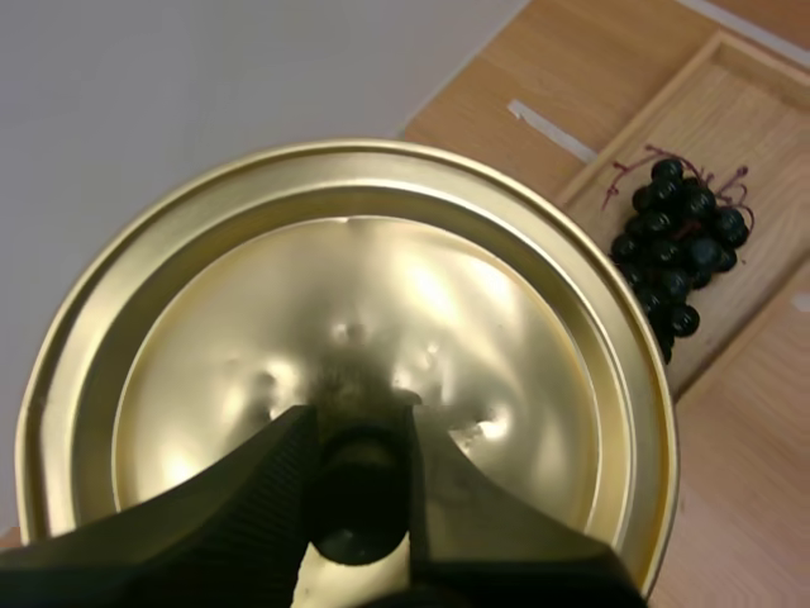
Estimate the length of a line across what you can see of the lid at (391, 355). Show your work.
True size ≈ 15.5 cm
Endpoints: (52, 326), (665, 379)
Size in pixels = √((665 − 52)² + (379 − 326)²) = 615 px
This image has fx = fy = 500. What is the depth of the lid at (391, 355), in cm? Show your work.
Depth = focal length × true size / size in pixels = 500 × 15.5 / 615 = 12.6 cm
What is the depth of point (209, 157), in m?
0.30
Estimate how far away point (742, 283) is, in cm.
33.9
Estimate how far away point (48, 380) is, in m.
0.12
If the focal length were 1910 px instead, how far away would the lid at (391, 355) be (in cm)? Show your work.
Depth = focal length × true size / size in pixels = 1910 × 15.5 / 615 = 48.1 cm
